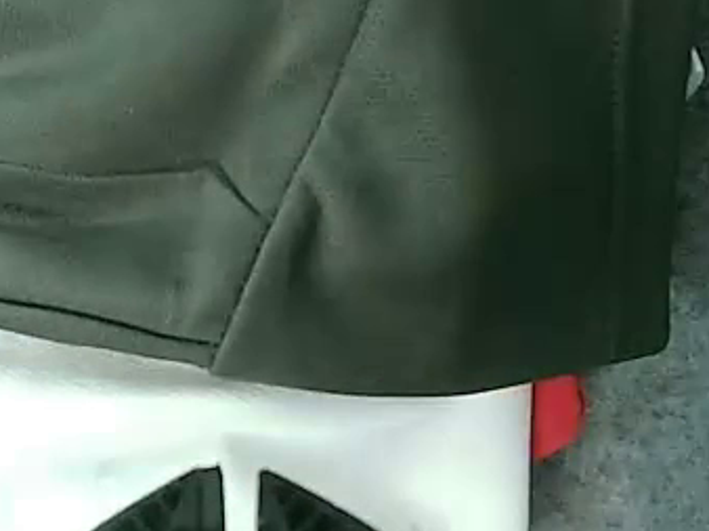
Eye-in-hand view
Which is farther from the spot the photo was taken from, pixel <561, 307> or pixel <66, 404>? pixel <561, 307>
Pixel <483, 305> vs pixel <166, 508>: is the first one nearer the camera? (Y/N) N
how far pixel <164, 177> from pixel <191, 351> roughly 3.4 cm
